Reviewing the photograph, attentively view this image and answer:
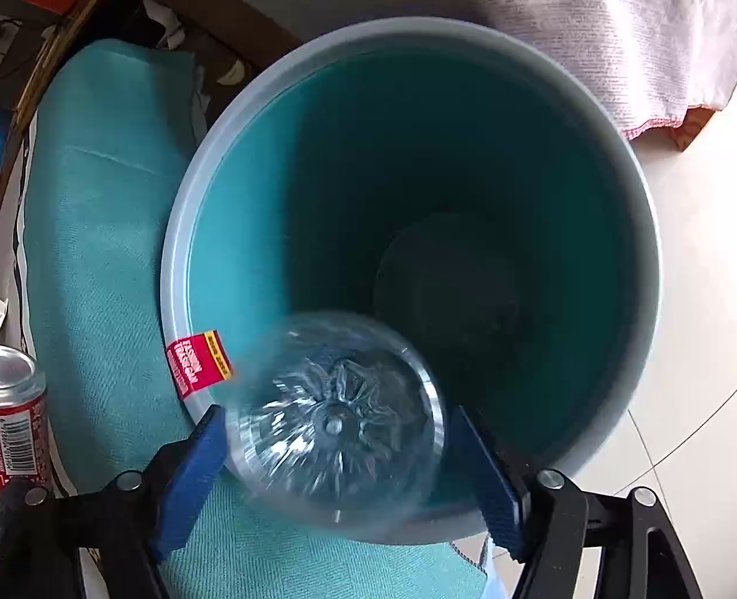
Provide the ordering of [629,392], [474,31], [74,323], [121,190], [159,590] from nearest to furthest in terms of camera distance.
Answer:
1. [159,590]
2. [629,392]
3. [474,31]
4. [74,323]
5. [121,190]

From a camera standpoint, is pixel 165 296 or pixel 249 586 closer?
pixel 249 586

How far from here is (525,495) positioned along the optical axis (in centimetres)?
6.7

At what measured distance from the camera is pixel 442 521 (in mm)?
113

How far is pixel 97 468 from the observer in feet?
0.422

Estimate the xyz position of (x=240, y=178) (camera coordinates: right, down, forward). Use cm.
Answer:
(-7.6, -7.4, 19.8)

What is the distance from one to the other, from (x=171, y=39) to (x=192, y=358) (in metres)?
0.470

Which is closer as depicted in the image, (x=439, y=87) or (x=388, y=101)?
(x=439, y=87)

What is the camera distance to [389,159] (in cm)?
23.4

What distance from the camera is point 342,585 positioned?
15.4 centimetres

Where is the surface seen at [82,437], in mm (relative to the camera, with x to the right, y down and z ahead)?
(-153, 73, 136)

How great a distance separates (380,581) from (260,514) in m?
0.087

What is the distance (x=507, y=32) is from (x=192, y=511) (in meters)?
0.204

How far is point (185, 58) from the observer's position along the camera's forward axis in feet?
1.200

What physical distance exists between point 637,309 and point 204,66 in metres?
0.571

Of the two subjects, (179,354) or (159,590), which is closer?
(159,590)

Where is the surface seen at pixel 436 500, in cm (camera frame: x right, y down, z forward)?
(2.8, 7.8, 12.3)

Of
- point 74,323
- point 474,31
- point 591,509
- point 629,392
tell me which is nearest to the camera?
point 591,509

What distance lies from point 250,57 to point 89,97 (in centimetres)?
27.8

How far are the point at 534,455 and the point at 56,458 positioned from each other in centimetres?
29.2

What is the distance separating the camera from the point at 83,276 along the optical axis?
156 millimetres

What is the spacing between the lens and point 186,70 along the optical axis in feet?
1.211

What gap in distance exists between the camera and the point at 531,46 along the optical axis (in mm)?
110
